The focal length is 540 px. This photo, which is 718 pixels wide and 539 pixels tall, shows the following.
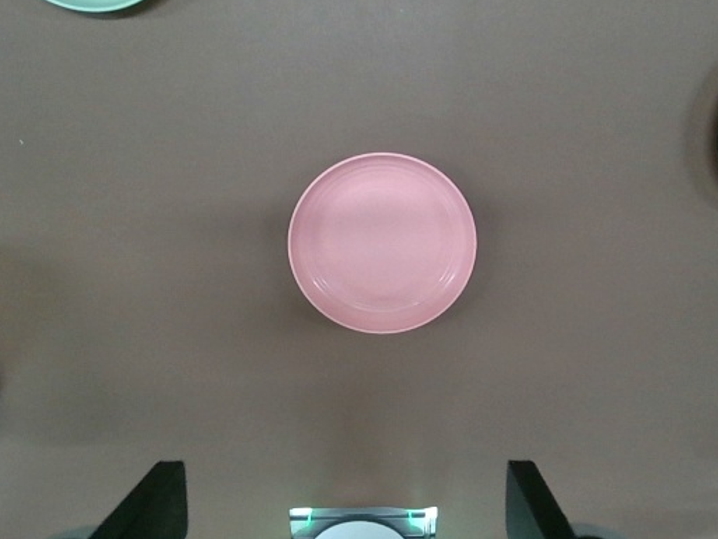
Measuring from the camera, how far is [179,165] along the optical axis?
1.866 feet

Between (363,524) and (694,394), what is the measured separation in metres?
0.45

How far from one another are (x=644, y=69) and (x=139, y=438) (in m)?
0.71

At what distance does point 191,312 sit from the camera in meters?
0.62

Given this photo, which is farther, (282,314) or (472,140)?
(282,314)

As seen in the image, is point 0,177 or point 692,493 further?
point 692,493

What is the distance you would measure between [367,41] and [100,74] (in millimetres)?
265

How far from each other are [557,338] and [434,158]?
0.26 m

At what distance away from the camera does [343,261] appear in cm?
59.8

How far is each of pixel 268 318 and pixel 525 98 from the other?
36.5cm

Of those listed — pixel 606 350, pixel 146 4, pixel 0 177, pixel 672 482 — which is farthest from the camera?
pixel 672 482

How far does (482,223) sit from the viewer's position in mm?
583

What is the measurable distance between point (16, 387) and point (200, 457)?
9.13 inches

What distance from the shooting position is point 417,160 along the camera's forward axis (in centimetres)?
53.8

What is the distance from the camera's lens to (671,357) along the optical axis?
2.073ft

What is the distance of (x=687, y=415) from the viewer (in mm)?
658

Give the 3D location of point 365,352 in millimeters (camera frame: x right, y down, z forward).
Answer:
(9, 97, 636)

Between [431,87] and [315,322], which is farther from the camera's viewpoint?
[315,322]

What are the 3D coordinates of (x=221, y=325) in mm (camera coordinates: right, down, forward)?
(-156, 64, 628)

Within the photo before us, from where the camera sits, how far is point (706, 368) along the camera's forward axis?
2.087ft

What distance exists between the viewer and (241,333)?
63.1 cm

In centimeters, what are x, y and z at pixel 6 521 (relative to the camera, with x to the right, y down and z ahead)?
(-46.0, 32.9, 72.5)

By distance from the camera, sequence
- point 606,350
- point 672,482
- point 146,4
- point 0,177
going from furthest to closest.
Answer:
point 672,482
point 606,350
point 0,177
point 146,4
